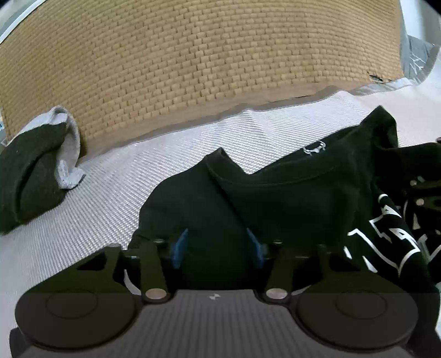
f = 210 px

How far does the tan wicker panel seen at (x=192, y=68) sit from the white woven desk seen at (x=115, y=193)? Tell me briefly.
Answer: It comes to 21.9 centimeters.
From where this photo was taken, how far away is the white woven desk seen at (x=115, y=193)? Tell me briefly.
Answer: Maybe 21.0 centimeters.
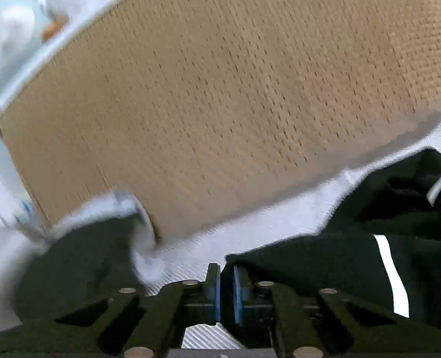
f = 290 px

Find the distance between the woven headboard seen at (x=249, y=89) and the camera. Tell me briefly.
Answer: Approximately 40.7 centimeters.
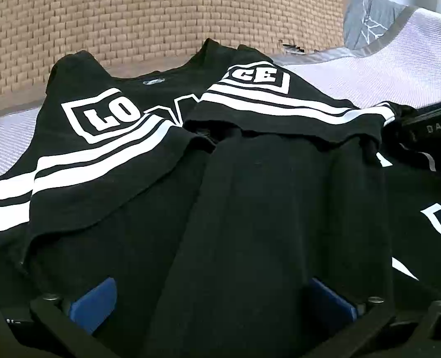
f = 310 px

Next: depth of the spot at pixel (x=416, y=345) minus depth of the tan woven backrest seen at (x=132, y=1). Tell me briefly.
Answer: That's about -31.1 centimeters.
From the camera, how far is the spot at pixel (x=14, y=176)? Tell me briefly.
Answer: Maybe 18.4 centimeters.
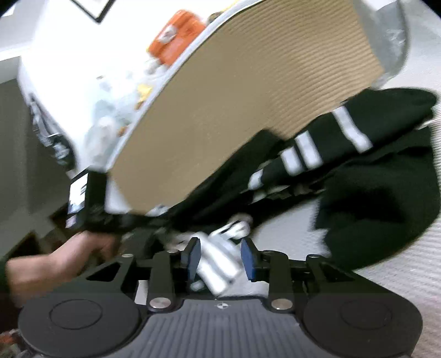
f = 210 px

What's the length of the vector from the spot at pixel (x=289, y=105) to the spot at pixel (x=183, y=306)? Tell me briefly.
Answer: Roughly 43.4 centimeters in a straight line.
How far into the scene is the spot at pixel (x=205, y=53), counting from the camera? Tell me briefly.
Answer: About 40.2 centimeters.
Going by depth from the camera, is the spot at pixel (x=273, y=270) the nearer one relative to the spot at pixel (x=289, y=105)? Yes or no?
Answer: yes
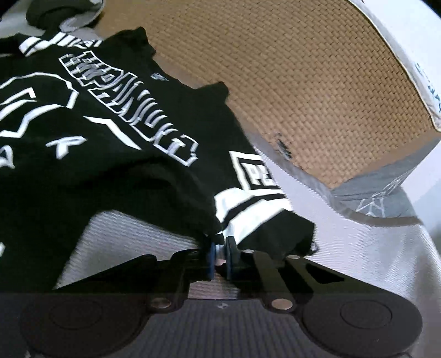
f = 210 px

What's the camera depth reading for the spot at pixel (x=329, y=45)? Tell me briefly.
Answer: Estimated at 26.1 centimeters.
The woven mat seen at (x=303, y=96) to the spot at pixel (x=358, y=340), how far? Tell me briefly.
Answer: Straight line: 38.0 centimeters.
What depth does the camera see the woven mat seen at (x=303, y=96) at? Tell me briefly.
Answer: Somewhere near 32.5 centimeters.
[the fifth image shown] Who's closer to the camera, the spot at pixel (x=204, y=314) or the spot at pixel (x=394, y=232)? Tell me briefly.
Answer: Should be the spot at pixel (x=204, y=314).
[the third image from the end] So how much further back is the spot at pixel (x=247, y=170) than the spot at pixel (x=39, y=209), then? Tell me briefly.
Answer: 3.7 centimeters more distance.
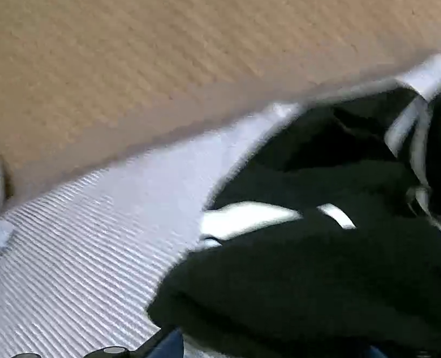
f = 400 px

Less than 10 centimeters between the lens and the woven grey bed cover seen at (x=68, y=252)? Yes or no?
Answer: no
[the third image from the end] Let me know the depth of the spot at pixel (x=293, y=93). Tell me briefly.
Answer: Roughly 37.9 centimeters.
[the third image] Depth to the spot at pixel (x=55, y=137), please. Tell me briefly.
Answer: The camera is 23.0 centimeters from the spot at pixel (x=55, y=137).
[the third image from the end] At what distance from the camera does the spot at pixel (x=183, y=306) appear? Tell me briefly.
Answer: Approximately 5.5 centimeters.
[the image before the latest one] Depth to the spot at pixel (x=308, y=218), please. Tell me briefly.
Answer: Depth: 28.7 centimeters.
